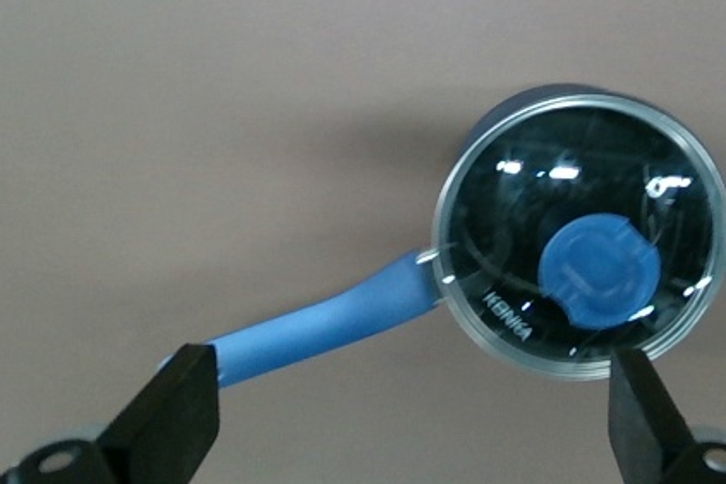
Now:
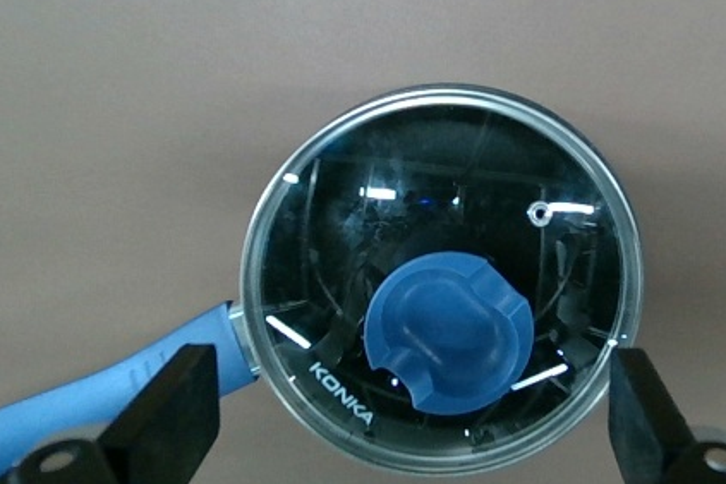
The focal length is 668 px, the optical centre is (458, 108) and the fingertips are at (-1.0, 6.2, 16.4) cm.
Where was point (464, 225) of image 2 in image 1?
[603, 195]
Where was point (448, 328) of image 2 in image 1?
[597, 268]
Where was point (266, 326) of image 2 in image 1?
[450, 268]
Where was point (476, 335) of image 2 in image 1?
[617, 273]
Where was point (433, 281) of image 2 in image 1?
[587, 235]
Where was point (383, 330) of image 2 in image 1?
[552, 269]
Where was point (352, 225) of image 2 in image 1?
[521, 194]
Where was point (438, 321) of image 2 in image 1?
[590, 263]
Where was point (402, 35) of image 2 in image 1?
[533, 44]
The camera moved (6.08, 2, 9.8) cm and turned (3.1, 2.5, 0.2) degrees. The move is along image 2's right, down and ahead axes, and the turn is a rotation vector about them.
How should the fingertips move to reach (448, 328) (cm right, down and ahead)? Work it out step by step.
Match in image 1: (597, 268)
Lens distortion: small
Without the rotation = (597, 268) rotated by (-3.1, -2.5, -0.2) degrees = (569, 305)
Shift in x = 569 − 448 = 121 px
Pixels from centre = 569 − 458 = 111 px
Depth = (focal length × move right − pixels from centre × move ahead) / shift = (668 × 6.08 − 111 × 9.8) / 121 = (4061.44 − 1087.8) / 121 = 2973.64 / 121 = 24.6 cm
Right of the camera = (x − centre x) × depth / focal length = (448 − 458) × 24.6 / 668 = -0.4 cm
Down from the camera = (y − centre y) × depth / focal length = (328 − 108) × 24.6 / 668 = 8.1 cm
Offset = (right, down, depth) − fingertips = (-0.4, 8.1, 24.6) − (-1.0, 6.2, 16.4) = (0.6, 1.9, 8.2) cm
Would the fingertips close on that exact spot? no
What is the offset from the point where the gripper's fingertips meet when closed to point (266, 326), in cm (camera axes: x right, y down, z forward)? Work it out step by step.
Match in image 1: (450, 268)
Lens distortion: small
Without the rotation = (450, 268) rotated by (-3.1, -2.5, -0.2) degrees = (421, 307)
Shift in x = 421 − 266 = 155 px
Pixels from centre = 421 − 458 = -37 px
Depth = (focal length × move right − pixels from centre × move ahead) / shift = (668 × 6.08 − (-37) × 9.8) / 155 = (4061.44 − (-362.6)) / 155 = 4424.04 / 155 = 28.5 cm
Right of the camera = (x − centre x) × depth / focal length = (266 − 458) × 28.5 / 668 = -8.2 cm
Down from the camera = (y − centre y) × depth / focal length = (326 − 108) × 28.5 / 668 = 9.3 cm
Offset = (right, down, depth) − fingertips = (-8.2, 9.3, 28.5) − (-1.0, 6.2, 16.4) = (-7.2, 3.1, 12.1) cm
Would the fingertips close on that exact spot? no
